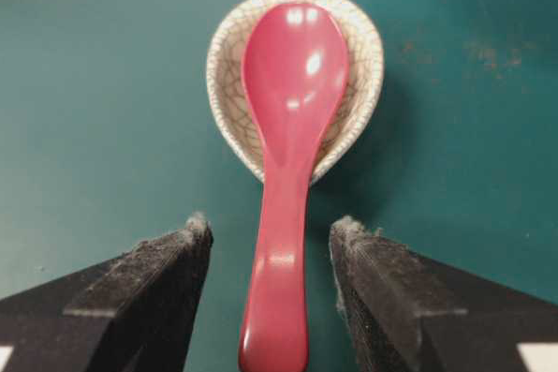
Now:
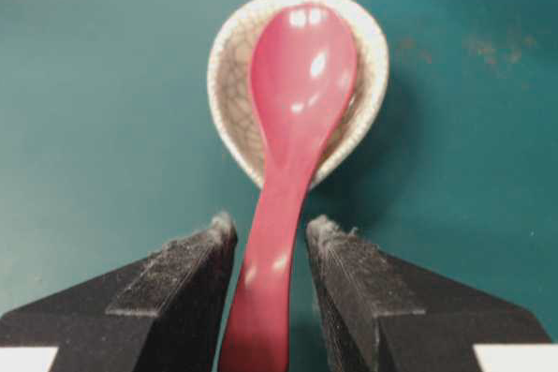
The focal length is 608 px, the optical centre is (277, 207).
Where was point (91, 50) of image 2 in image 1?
[92, 47]
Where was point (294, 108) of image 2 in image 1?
[291, 105]
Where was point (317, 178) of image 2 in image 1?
[317, 175]
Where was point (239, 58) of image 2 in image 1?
[236, 57]
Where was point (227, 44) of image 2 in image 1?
[223, 44]
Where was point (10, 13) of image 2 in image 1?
[13, 10]
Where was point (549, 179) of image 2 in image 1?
[546, 182]
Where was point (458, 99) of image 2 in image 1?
[457, 101]
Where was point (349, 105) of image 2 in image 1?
[345, 101]
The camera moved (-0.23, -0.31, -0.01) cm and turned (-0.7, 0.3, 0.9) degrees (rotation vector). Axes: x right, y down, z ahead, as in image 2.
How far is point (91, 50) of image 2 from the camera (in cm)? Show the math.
Same point in image 1: (92, 47)
Lens distortion: small
Without the rotation = (92, 47) rotated by (0.7, -0.3, -0.9) degrees = (85, 42)
Disparity in y = 42 - 50 = -8 px, too small to triangulate
Depth by eye: about 26.7 cm
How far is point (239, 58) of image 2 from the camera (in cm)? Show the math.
Same point in image 1: (236, 57)
Lens distortion: small
Without the rotation = (236, 57) rotated by (0.7, -0.3, -0.9) degrees = (230, 50)
Disparity in x = 230 - 239 = -9 px, too small to triangulate
Depth by eye: about 23.0 cm
